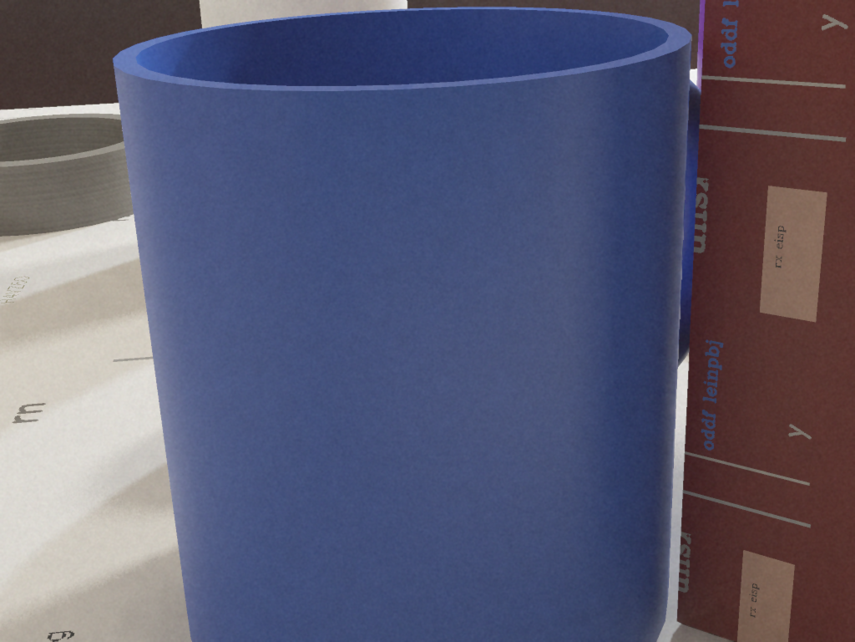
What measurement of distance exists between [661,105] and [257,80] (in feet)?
0.25

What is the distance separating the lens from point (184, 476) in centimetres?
16.3

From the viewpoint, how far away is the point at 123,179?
41.1cm

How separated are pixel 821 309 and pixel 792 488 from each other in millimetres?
27

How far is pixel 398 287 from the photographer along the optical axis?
13.5 centimetres

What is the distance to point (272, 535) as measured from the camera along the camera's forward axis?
152 mm

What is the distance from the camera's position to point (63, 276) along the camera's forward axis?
0.35m

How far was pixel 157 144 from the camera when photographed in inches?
5.60

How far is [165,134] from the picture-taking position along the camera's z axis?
14.0 cm

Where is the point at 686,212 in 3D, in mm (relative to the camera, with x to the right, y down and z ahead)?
(48, -20, 217)

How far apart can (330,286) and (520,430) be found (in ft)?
0.10

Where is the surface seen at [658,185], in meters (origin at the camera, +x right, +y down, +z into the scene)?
(0.029, -0.017, 0.147)

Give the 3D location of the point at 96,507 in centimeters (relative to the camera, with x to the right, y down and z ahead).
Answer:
(-6.3, 3.6, 22.2)

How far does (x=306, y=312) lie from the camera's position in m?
0.14

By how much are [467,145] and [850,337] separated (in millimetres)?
58

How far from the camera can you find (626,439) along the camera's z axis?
0.508ft

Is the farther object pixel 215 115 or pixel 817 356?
pixel 817 356

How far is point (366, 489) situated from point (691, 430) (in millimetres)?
52

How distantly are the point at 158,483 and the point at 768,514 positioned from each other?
0.12m
